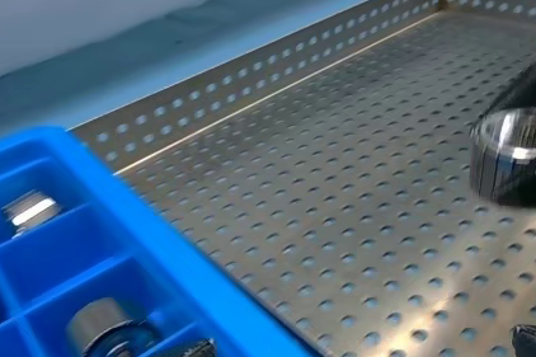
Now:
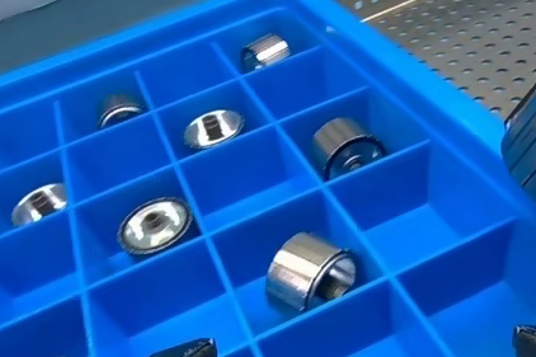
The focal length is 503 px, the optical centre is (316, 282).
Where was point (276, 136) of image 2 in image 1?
[32, 321]
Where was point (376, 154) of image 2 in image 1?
[150, 327]
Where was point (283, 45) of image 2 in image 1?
[48, 203]
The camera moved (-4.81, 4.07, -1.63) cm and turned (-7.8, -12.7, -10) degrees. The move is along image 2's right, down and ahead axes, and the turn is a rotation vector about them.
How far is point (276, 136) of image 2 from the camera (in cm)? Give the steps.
In image 1: (32, 321)
Lens distortion: small
With the camera's turn undone = (32, 321) rotated by (7.8, 12.7, 10) degrees = (167, 216)
Shift in x = 167 - 276 = -109 px
Pixels from centre = 167 - 316 = -149 px
Depth = (focal length * move right - pixels from centre * move ahead) / shift = (503 * (-4.81) - (-149) * (-1.63)) / (-109) = (-2419.43 - 242.87) / (-109) = -2662.3 / (-109) = 24.4 cm
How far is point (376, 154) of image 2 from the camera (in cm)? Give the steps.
In image 1: (150, 327)
Lens distortion: small
With the camera's turn undone = (150, 327) rotated by (7.8, 12.7, 10) degrees = (267, 239)
Shift in x = 267 - 376 = -109 px
Pixels from centre = 267 - 316 = -49 px
Depth = (focal length * move right - pixels from centre * move ahead) / shift = (503 * (-4.81) - (-49) * (-1.63)) / (-109) = (-2419.43 - 79.87) / (-109) = -2499.3 / (-109) = 22.9 cm
